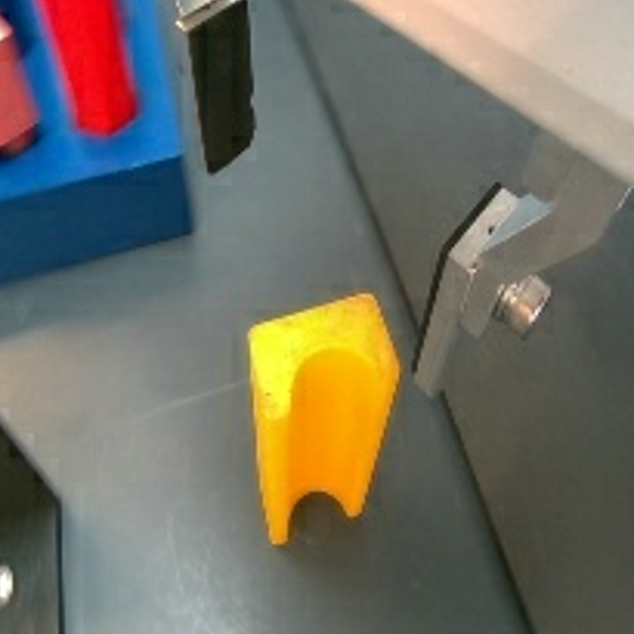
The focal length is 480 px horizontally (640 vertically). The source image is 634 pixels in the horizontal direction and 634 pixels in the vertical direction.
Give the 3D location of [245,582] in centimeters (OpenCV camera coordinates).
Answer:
(-3.4, 9.5, 22.5)

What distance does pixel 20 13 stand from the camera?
1.024ft

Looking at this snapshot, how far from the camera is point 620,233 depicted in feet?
0.732

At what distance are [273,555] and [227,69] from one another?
0.168 m

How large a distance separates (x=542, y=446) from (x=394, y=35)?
235mm

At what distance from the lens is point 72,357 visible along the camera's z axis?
27.5 cm

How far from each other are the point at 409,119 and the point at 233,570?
0.773 feet

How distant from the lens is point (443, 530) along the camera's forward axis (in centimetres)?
24.3

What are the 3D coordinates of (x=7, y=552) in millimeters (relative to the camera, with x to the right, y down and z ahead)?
(-146, 83, 218)

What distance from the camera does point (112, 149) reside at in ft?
0.931

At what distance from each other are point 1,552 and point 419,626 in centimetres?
19.8

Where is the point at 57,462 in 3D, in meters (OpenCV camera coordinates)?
(-0.137, 0.058, 0.246)

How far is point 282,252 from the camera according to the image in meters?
0.321

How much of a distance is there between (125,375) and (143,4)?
0.219 meters

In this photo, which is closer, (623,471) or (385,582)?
(623,471)

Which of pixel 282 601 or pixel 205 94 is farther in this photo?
pixel 282 601

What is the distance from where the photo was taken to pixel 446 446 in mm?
264

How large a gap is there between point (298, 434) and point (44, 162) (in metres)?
0.205

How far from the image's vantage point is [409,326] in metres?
0.299

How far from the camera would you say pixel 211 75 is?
0.139 meters

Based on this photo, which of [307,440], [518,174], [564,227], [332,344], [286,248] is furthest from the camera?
[286,248]

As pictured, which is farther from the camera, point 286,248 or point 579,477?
point 286,248

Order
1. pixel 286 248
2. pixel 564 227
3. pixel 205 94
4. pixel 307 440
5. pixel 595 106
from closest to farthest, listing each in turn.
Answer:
pixel 595 106 < pixel 564 227 < pixel 205 94 < pixel 307 440 < pixel 286 248
